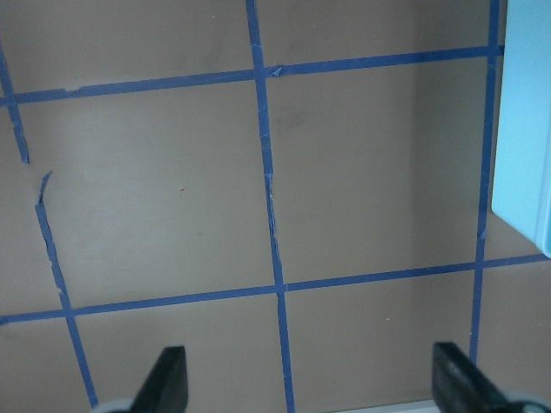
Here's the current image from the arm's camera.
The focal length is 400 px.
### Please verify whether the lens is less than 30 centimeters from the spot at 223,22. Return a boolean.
False

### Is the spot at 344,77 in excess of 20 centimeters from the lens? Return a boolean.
True

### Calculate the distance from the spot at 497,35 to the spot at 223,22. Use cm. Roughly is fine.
27 centimeters.

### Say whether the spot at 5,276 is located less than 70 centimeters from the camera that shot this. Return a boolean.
True

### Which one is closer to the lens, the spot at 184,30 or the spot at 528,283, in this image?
The spot at 184,30.

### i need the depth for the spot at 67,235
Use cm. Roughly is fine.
44 centimeters.

